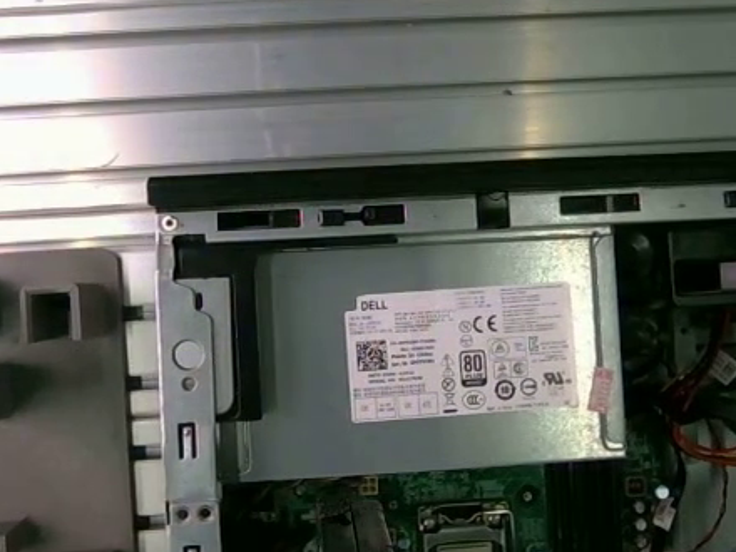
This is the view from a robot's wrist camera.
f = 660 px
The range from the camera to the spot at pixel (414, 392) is 22.5 centimetres.
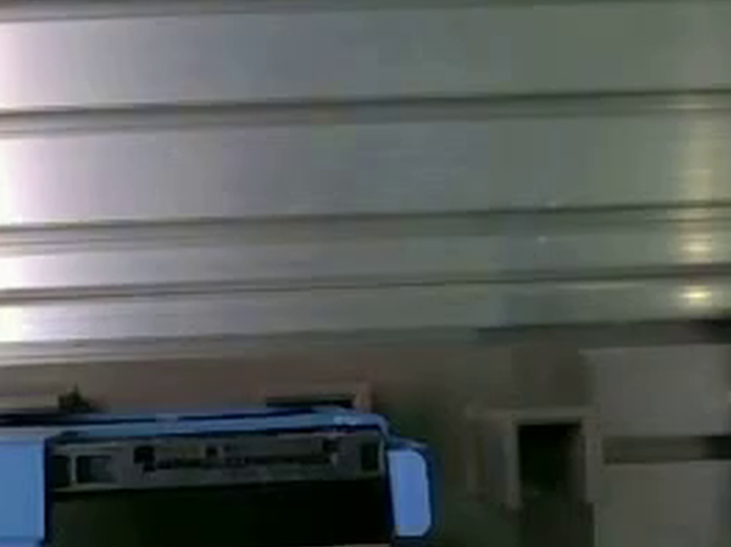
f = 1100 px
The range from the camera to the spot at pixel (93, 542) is 21.0 centimetres.
